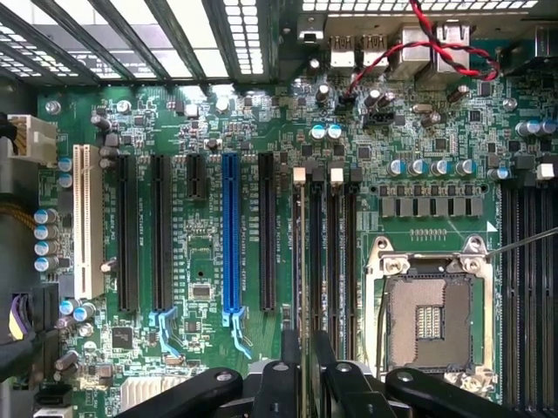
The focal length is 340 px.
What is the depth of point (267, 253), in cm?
20.0
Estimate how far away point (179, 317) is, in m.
0.203
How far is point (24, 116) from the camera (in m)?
0.178
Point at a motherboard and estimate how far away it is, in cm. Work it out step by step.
Position in the image: (225, 218)
Edge pixels: (38, 253), (501, 234)
Apparent size = sqrt((501 - 38)^2 + (253 - 234)^2) = 463 px
True size ≈ 27.0 cm
Depth = focal length * true size / apparent size = 340 * 27.0 / 463 = 19.8 cm
